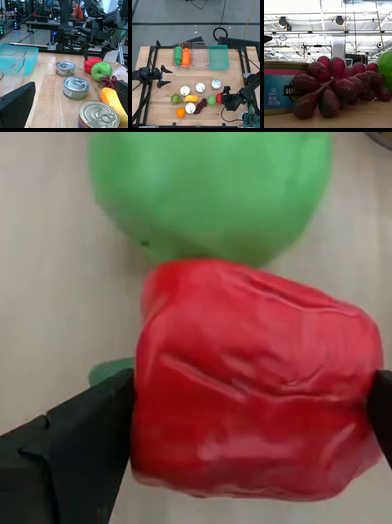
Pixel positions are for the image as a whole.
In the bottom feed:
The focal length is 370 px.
<question>Along the viewing direction, how far away is the apple @ (209, 182) (inches)?</question>
<answer>4.3 inches.</answer>
<question>In the real world, how wide is the pepper @ (255, 383) (inches)?</question>
<answer>2.4 inches.</answer>
<question>Length of the straight line joining the pepper @ (255, 383) and the apple @ (209, 182) (inches)?</question>
<answer>2.3 inches.</answer>
